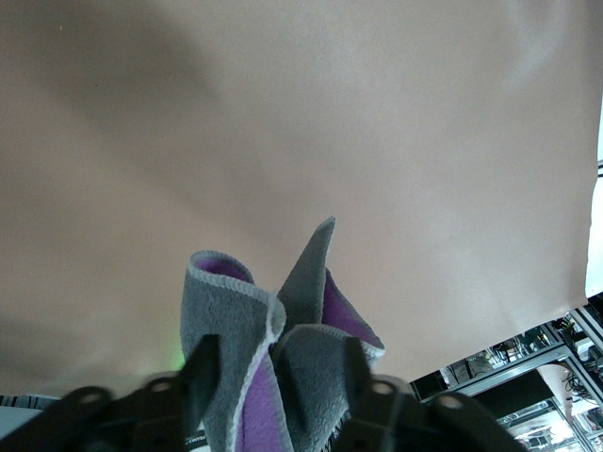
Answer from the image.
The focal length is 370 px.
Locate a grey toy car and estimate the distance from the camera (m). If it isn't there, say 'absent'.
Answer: absent
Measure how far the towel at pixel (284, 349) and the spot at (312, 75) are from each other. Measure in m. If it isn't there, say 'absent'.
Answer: 0.311 metres
